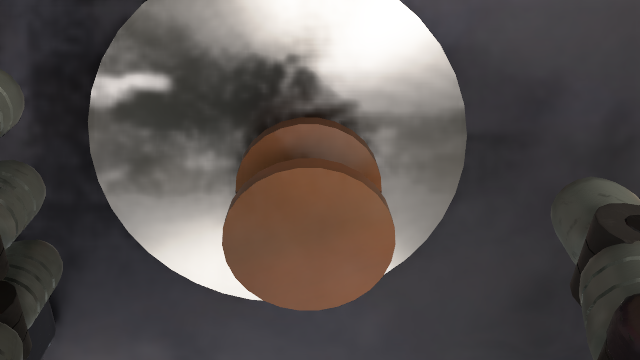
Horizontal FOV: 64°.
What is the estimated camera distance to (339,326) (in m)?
0.323

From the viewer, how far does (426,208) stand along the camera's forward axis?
0.260m

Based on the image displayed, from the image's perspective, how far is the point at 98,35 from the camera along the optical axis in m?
0.234

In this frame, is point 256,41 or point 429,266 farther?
point 429,266

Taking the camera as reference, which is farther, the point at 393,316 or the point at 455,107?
the point at 393,316

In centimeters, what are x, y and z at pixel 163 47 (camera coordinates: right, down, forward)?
(-6.7, -5.7, 21.8)

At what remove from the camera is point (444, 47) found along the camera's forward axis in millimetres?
240

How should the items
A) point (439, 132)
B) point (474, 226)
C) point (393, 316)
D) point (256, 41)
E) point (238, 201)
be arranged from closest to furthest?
point (238, 201)
point (256, 41)
point (439, 132)
point (474, 226)
point (393, 316)

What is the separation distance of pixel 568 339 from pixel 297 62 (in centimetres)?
25.7

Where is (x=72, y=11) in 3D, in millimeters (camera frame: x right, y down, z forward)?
(-111, -76, 229)

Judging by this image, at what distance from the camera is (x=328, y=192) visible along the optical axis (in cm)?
18.9

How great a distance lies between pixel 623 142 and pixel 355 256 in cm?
16.5

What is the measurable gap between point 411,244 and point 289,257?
92 mm

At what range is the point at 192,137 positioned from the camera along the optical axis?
23.4 cm

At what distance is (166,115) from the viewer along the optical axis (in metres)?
0.230

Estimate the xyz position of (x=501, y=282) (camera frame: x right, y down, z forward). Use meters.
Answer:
(0.110, 0.062, 0.309)

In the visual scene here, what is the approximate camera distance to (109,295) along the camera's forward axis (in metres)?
0.307

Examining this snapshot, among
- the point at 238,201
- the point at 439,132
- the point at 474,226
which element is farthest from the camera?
the point at 474,226

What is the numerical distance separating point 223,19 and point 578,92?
0.175m

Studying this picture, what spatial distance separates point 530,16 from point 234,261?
17.2 centimetres

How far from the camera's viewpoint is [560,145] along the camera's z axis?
0.266 meters

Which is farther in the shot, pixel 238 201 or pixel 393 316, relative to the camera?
pixel 393 316

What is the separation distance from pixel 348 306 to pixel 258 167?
0.129 metres
